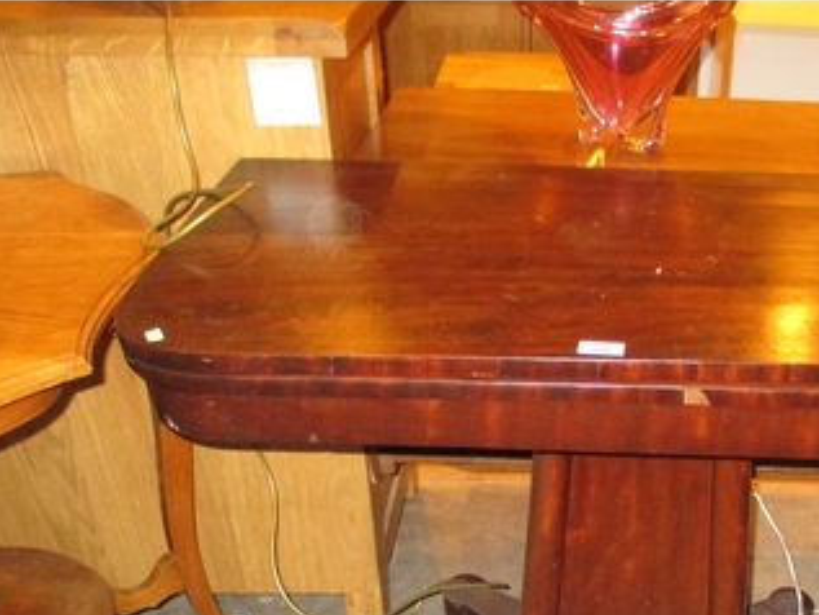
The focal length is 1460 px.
**From this photo, how wide is the red glass vase? No need to be exact.**
0.19 m.

**Camera-to-mahogany fold over tea table range? No need to be exact.**
1.16 m.

